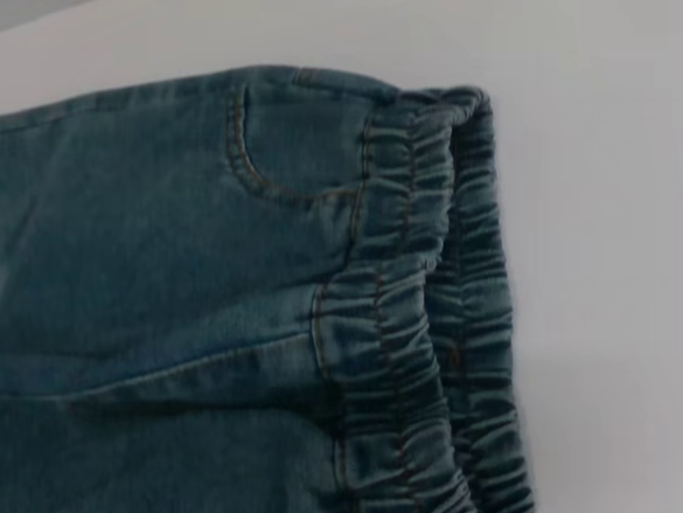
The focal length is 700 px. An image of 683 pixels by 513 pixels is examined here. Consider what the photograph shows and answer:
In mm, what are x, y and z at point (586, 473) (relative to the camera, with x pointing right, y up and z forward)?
(83, -73, 240)

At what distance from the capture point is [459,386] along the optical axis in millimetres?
264

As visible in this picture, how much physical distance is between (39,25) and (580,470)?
0.44 m

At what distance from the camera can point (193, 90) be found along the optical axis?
38.5 centimetres

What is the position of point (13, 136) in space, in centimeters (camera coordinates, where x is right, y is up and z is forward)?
(-19.5, 7.2, 42.7)

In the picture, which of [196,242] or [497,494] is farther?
[196,242]

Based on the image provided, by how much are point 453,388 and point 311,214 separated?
10.2 centimetres

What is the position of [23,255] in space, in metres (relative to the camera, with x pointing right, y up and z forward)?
(-0.168, 0.001, 0.378)

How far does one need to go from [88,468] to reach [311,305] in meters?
0.12

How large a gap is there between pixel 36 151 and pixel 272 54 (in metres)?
0.15

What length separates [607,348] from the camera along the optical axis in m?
0.26

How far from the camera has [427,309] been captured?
275mm

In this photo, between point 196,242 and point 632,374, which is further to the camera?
point 196,242

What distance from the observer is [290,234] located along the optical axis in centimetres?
31.7

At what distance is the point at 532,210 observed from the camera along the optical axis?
11.40 inches

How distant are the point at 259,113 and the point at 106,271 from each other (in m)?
0.11

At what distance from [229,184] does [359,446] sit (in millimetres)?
151

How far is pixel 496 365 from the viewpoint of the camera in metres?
0.26

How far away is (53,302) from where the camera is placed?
0.35 m

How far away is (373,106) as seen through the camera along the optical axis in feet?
1.06
